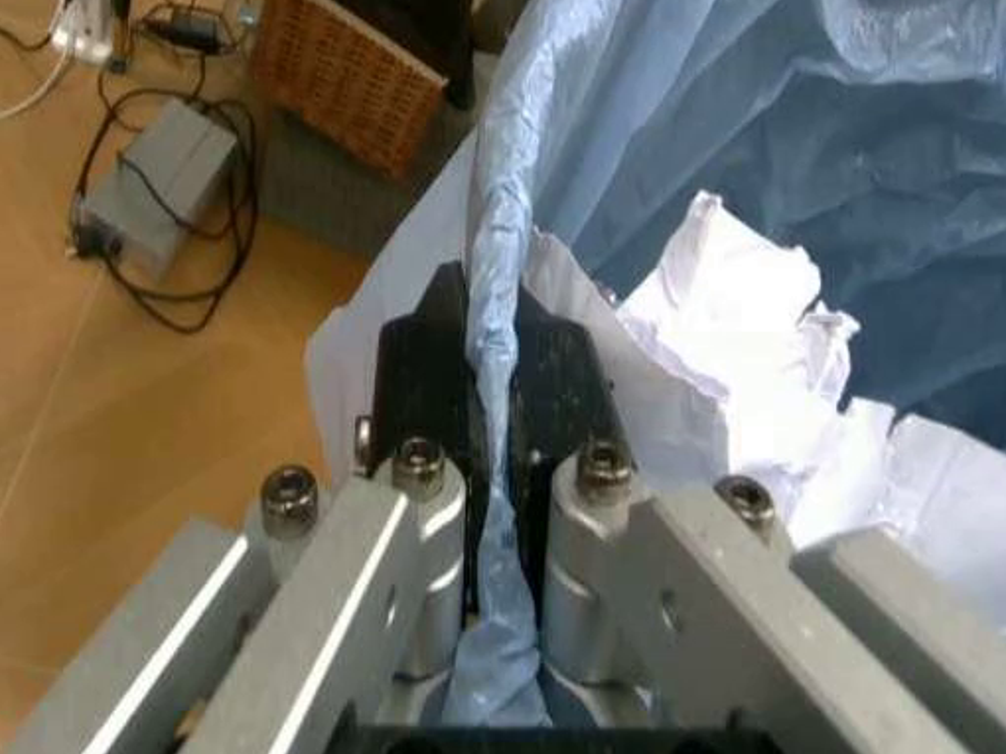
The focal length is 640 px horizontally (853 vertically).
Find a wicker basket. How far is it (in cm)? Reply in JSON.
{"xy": [322, 64], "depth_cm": 98.8}
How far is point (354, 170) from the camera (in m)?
1.064
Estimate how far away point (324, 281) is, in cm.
107.0
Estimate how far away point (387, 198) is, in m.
1.067
